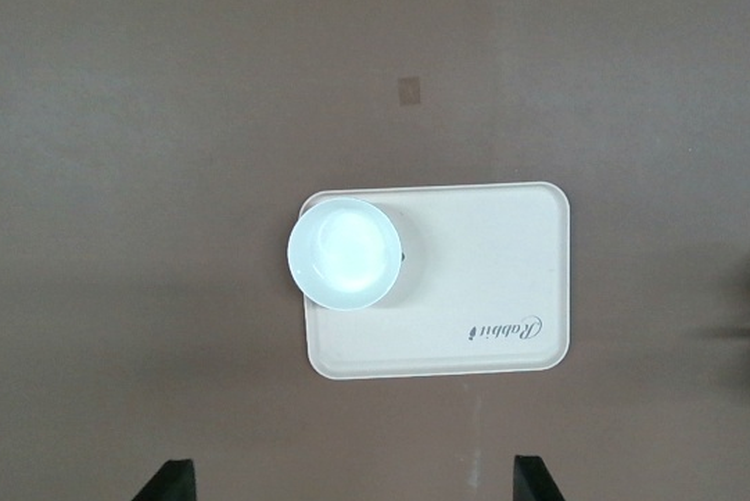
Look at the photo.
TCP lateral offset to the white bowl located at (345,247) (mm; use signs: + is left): +41
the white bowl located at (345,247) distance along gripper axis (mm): 439
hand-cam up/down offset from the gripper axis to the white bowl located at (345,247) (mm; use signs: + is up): +42
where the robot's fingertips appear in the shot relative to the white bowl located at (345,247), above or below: below
